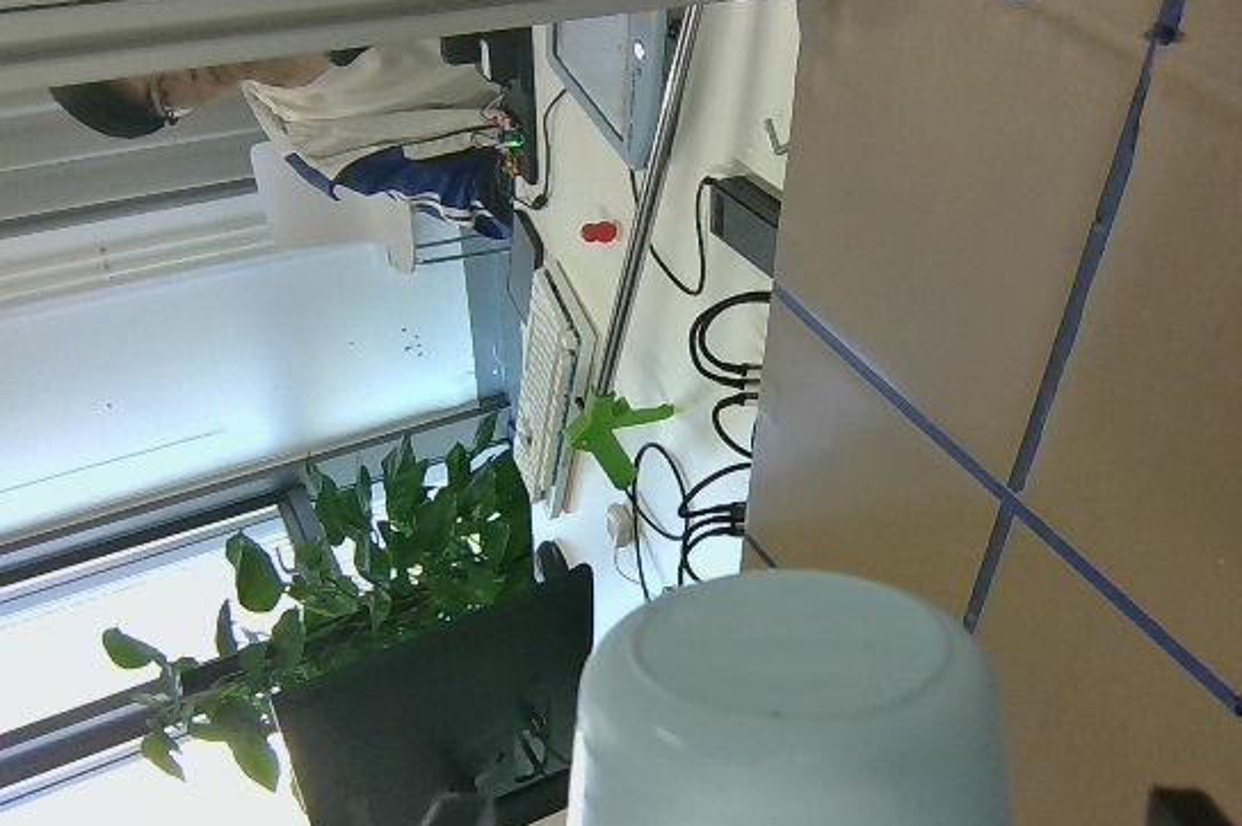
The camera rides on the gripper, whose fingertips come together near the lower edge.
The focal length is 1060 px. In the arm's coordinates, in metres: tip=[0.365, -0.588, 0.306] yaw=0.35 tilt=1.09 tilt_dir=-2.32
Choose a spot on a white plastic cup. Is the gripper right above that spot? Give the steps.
White plastic cup: at (788, 811)
Spot straight below the gripper: (814, 824)
Gap right in the picture ≈ 0.013 m (measured parallel to the ground, though from here the point appears left of the landing spot)
Gap up in the picture ≈ 0.023 m
Picture right, in the arm's axes = (cos(yaw), sin(yaw)) = (cos(0.35), sin(0.35)) = (0.939, 0.343)
Picture up, in the arm's axes = (-sin(yaw), cos(yaw)) = (-0.343, 0.939)
Move = gap right × picture right + gap up × picture up = 0.013 × (0.939, 0.343) + 0.023 × (-0.343, 0.939) = (0.004, 0.026) m
New position = tip + move = (0.365, -0.588) + (0.004, 0.026) = (0.369, -0.562) m
Length of the move = √(0.004² + 0.026²) = 0.026 m
Lined up (within 0.02 m)? 0.026 ≥ 0.02, so no
